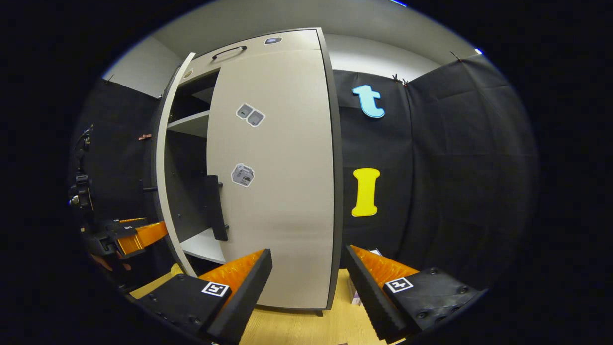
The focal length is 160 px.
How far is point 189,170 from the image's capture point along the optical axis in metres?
0.47

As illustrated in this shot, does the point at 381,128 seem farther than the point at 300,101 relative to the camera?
Yes

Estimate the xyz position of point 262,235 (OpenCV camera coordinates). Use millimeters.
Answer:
(-83, 135, 272)

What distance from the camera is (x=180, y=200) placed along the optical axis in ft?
1.36

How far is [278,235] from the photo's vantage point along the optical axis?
271mm

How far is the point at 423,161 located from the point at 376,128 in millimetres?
372

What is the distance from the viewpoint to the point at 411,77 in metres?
0.90

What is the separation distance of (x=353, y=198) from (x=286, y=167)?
71.0cm

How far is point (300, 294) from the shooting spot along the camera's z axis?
283 mm

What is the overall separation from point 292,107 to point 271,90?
6.3cm

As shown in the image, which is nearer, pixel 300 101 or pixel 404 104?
pixel 300 101

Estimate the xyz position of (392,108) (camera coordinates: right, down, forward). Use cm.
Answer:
(56.3, -48.5, 86.2)

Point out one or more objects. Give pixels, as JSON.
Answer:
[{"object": "small box", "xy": [355, 293]}, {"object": "wooden table", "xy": [292, 328]}]

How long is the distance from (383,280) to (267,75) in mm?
382

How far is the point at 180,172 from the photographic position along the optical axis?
1.399ft

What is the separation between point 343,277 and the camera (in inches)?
24.48

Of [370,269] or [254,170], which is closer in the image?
[370,269]

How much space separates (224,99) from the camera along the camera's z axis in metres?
0.27
